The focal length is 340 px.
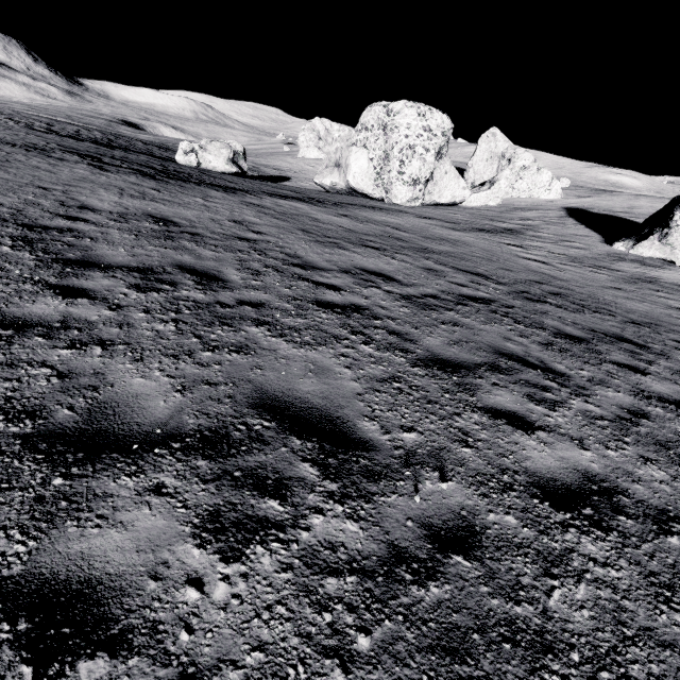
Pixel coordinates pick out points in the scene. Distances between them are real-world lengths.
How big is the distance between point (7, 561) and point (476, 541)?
2839 mm

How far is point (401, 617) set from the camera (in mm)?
1928

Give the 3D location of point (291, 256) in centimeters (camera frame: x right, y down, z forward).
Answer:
(-116, -200, 816)

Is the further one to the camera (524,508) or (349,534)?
(524,508)

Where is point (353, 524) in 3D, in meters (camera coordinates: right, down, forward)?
(0.09, 1.29, 2.37)

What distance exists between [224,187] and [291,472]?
57.6ft

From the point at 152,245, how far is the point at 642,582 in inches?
323

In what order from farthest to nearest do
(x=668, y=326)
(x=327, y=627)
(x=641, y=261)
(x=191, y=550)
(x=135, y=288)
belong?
(x=641, y=261), (x=668, y=326), (x=135, y=288), (x=191, y=550), (x=327, y=627)

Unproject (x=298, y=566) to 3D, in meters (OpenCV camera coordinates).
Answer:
(-0.25, 1.37, 2.06)

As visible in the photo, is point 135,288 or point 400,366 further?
point 135,288

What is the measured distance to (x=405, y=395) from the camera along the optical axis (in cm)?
394

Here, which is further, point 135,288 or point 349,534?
point 135,288

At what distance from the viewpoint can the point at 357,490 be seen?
104 inches

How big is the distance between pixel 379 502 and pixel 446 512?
0.54m

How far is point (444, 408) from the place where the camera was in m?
3.88

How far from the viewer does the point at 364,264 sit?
8969 millimetres

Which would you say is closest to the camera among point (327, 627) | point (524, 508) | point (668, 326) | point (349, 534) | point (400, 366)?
point (327, 627)

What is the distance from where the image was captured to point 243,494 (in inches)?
94.7

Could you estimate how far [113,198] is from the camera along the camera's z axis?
9.78 meters

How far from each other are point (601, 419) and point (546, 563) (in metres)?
2.85

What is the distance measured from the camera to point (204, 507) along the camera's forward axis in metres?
2.27

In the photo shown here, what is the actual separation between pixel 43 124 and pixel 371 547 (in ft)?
142

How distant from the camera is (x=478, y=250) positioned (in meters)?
14.8
